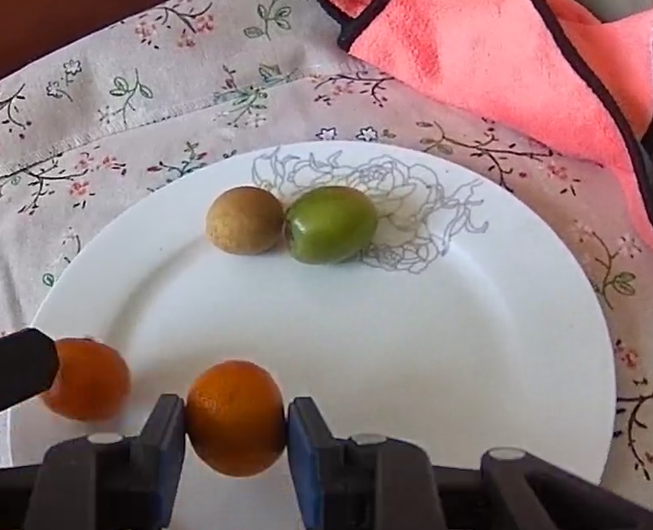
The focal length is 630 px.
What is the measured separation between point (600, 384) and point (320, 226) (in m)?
0.110

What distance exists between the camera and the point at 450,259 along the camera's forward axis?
0.768 ft

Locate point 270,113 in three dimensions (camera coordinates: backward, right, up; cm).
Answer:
(-31.0, -2.7, 7.5)

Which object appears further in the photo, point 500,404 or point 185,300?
point 185,300

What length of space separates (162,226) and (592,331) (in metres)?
0.169

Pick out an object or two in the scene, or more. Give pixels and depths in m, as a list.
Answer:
- green fruit (330,224): 0.225 m
- white plate (411,329): 0.219 m
- brown fruit (245,220): 0.231 m

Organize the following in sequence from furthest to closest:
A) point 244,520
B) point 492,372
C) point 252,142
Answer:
point 252,142
point 492,372
point 244,520

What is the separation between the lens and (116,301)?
0.234 m

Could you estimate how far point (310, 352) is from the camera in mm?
218

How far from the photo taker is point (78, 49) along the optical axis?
30.3 centimetres

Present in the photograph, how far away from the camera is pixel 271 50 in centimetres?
31.8

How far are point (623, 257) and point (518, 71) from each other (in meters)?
0.091

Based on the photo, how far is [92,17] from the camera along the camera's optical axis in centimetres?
31.7

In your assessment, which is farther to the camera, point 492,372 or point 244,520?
point 492,372

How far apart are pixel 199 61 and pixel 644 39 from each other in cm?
21.6

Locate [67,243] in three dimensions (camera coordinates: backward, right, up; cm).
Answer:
(-27.2, -11.7, 1.0)

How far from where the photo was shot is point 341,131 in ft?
0.958

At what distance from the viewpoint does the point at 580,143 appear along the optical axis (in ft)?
0.788
